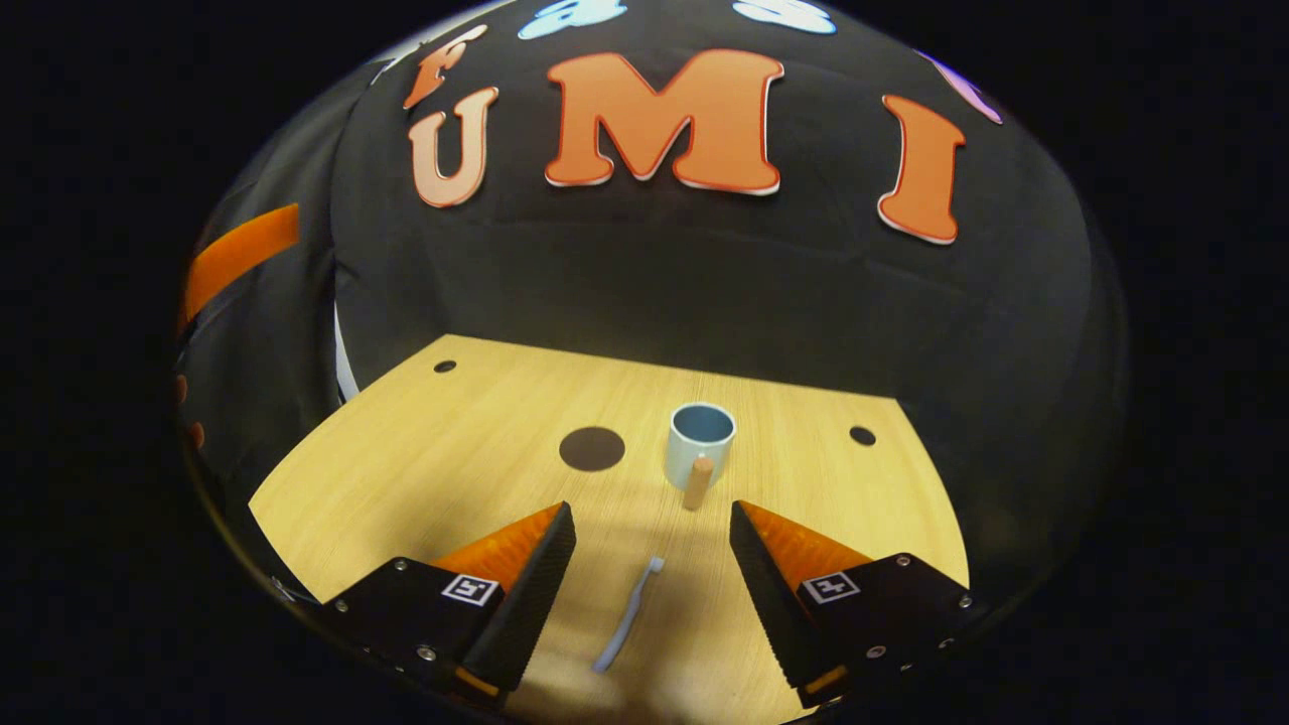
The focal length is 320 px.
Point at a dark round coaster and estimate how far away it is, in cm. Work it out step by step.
Location: (592, 446)
Opposite edges: (560, 449), (624, 449)
Size in the image = 624 - 560 = 64 px
Actual size ≈ 9.0 cm
Distance from the camera = focal length · actual size / size in the image = 320 · 9.0 / 64 = 45.0 cm
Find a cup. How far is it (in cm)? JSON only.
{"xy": [705, 429], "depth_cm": 40.0}
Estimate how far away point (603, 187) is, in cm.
45.2
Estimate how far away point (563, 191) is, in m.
0.471
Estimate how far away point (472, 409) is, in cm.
49.8
